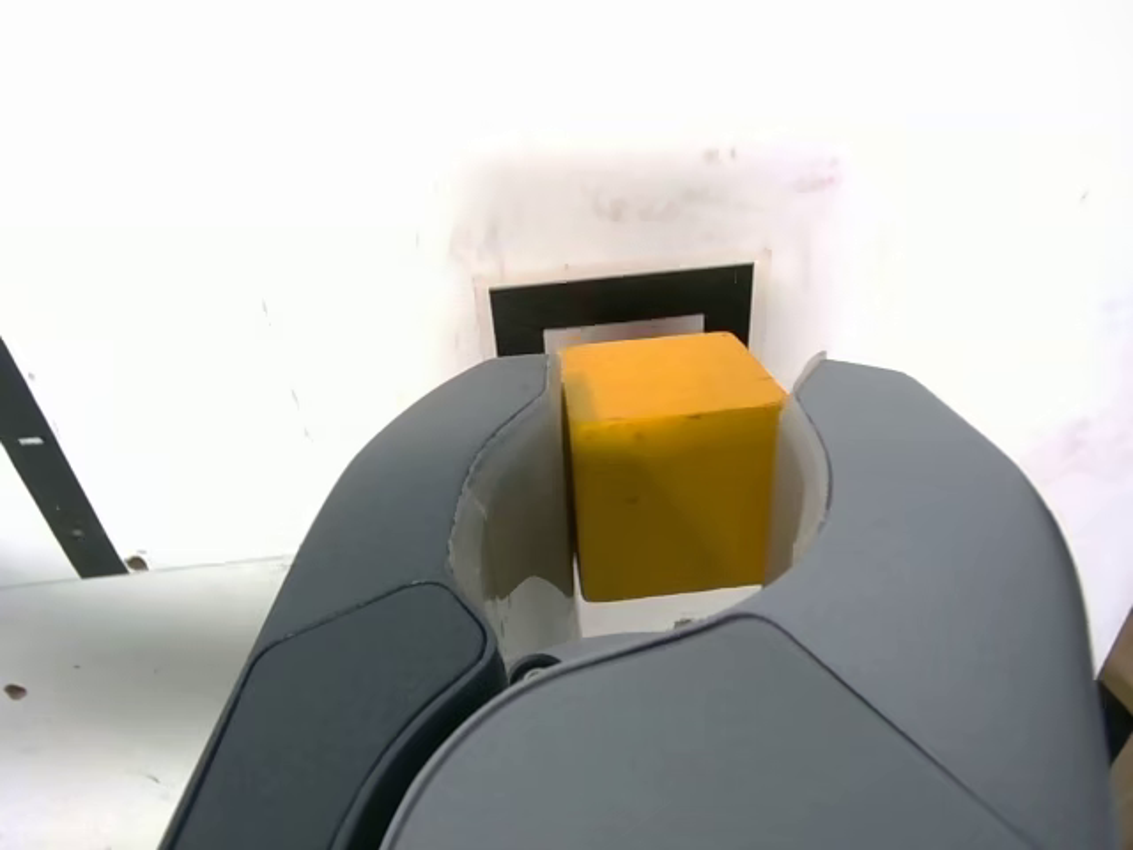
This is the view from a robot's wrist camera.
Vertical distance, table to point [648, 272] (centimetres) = 0
